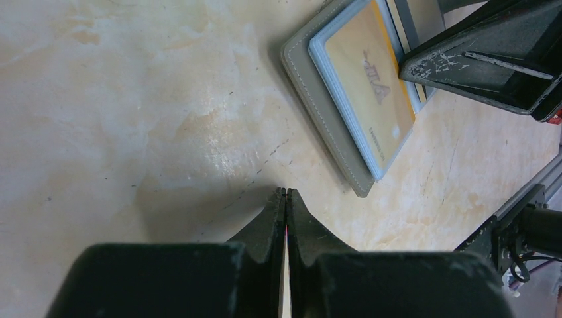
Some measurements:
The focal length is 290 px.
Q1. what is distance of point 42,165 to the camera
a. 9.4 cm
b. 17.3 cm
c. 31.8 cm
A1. a. 9.4 cm

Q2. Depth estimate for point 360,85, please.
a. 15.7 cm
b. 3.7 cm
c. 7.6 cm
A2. a. 15.7 cm

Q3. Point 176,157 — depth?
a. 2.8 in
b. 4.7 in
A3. b. 4.7 in

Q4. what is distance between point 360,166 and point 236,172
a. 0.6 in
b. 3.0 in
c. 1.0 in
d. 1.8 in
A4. b. 3.0 in

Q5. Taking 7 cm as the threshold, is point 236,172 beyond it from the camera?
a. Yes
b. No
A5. a. Yes

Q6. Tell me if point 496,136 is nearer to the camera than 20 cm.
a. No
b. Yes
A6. a. No

